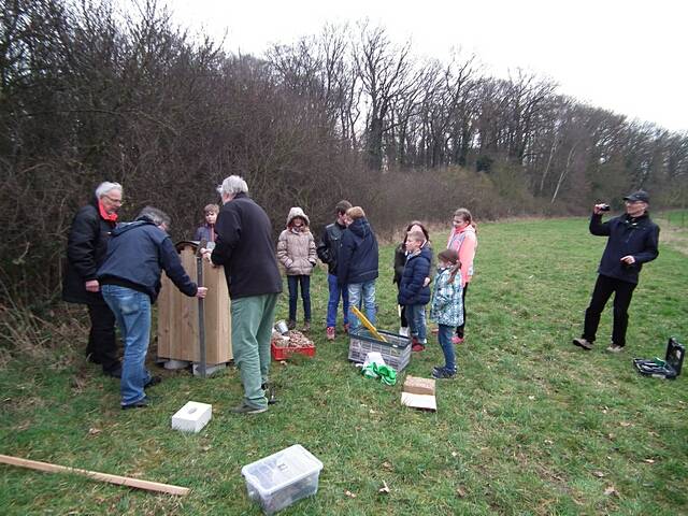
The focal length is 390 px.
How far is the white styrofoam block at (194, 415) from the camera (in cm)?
324.0
